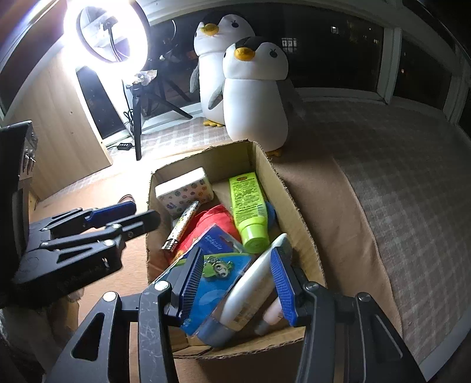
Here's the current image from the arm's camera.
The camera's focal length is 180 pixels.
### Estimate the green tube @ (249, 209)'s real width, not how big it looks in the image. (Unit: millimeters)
Roughly 40 millimeters.

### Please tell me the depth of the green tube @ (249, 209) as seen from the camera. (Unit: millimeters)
Roughly 228 millimeters.

